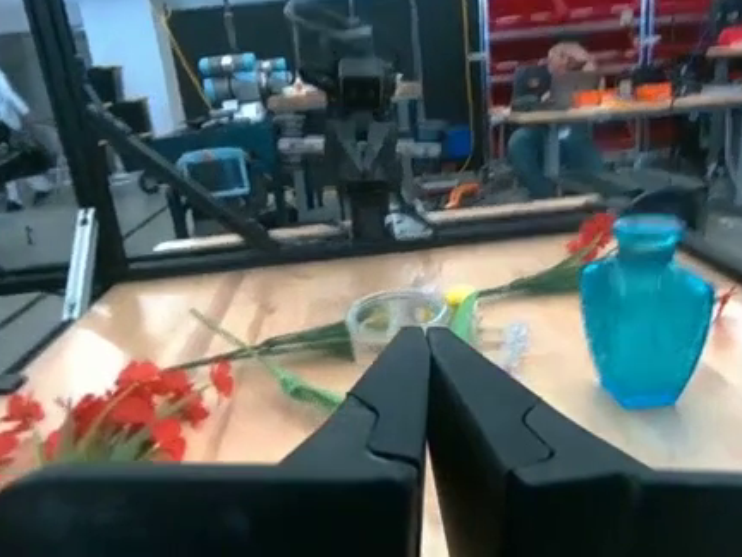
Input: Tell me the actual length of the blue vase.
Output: 13.2 centimeters
